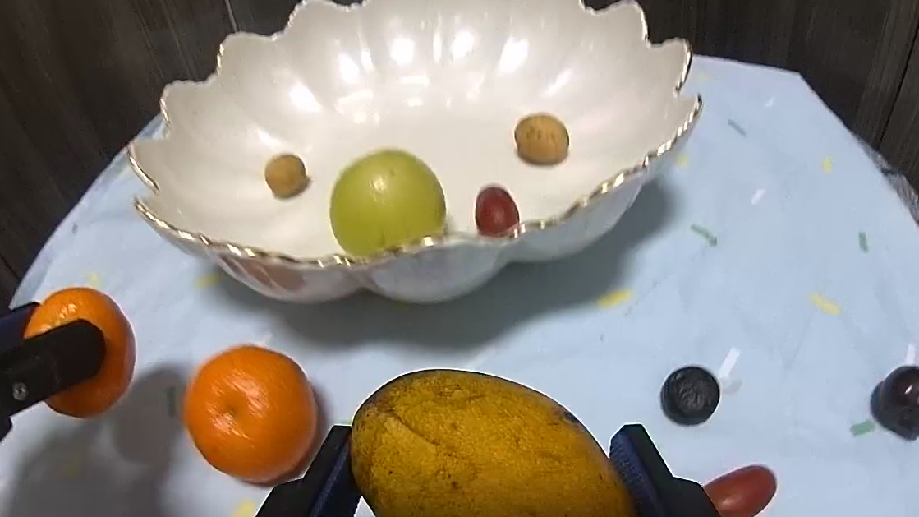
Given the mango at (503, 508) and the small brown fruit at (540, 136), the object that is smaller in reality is the small brown fruit.
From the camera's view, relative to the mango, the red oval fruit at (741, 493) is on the right.
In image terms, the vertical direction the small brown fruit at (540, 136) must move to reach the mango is down.
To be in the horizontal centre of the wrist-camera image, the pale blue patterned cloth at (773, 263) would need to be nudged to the left.
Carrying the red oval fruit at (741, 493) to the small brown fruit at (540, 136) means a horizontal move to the left in the frame.
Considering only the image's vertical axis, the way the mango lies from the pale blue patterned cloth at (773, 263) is down.
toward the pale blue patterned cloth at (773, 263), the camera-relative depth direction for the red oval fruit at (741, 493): farther
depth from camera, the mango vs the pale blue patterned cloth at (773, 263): closer
